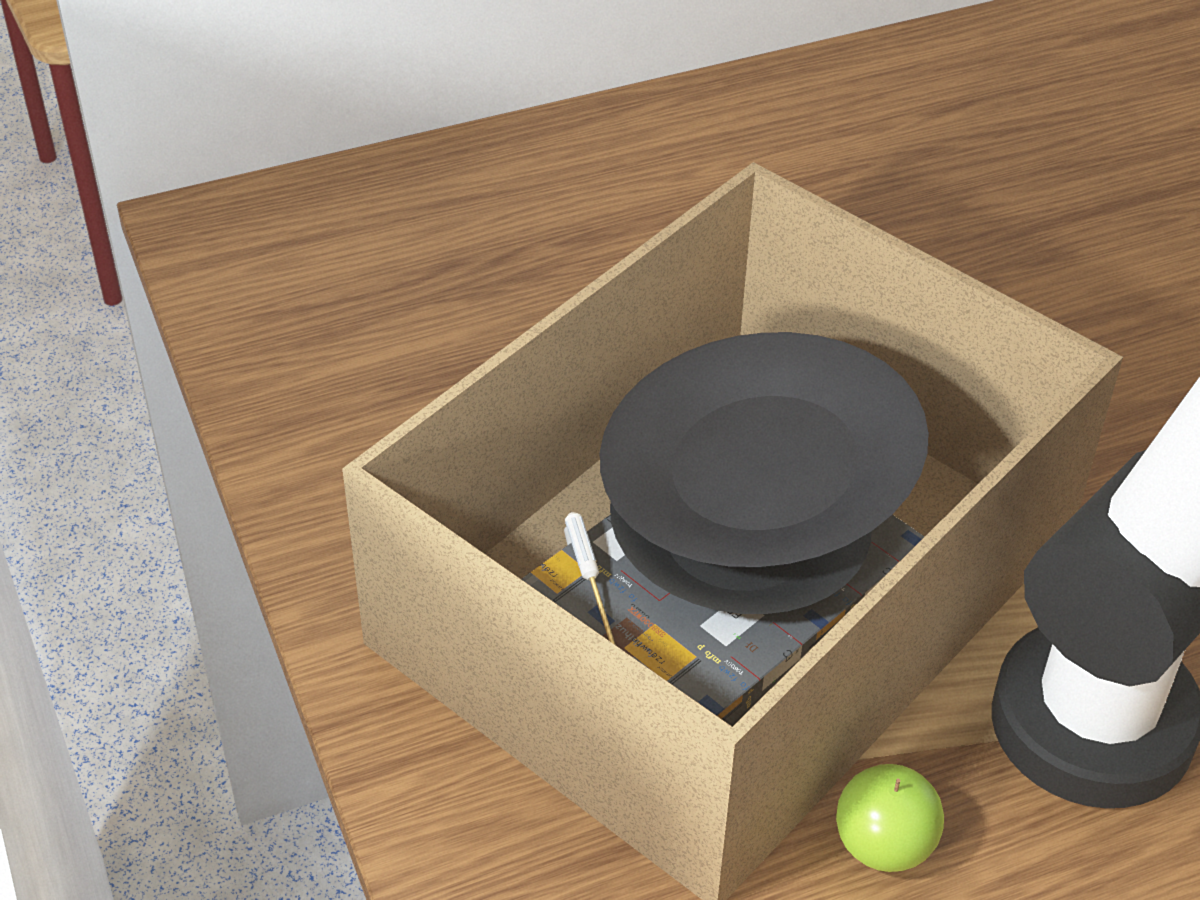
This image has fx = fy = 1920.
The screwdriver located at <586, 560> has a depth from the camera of 1.21 m.
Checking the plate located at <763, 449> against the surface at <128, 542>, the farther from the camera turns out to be the surface at <128, 542>.
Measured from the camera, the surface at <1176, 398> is 1.45 m away.
